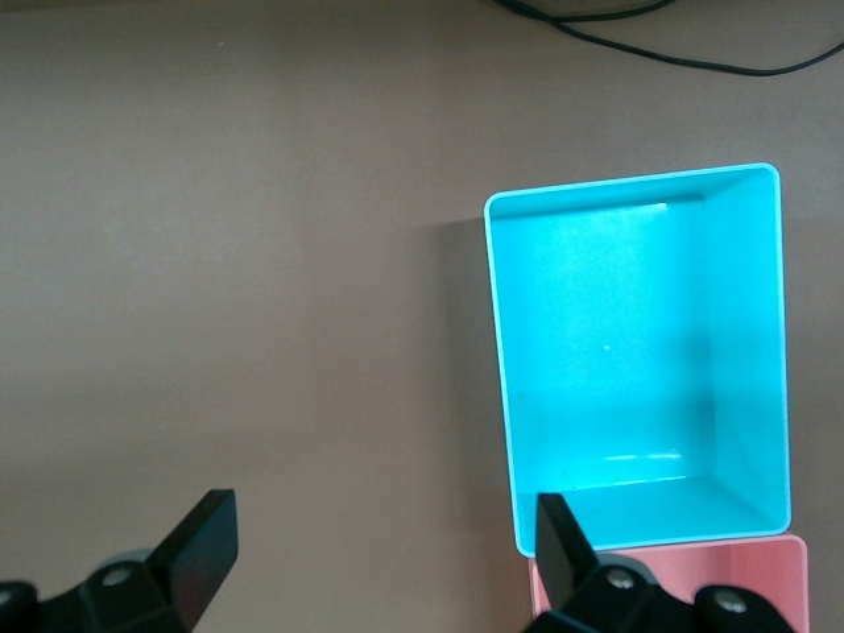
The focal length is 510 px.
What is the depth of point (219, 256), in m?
0.53
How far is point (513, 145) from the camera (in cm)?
51.2
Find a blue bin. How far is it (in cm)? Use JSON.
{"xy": [637, 286], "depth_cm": 52.2}
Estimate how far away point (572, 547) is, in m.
0.12
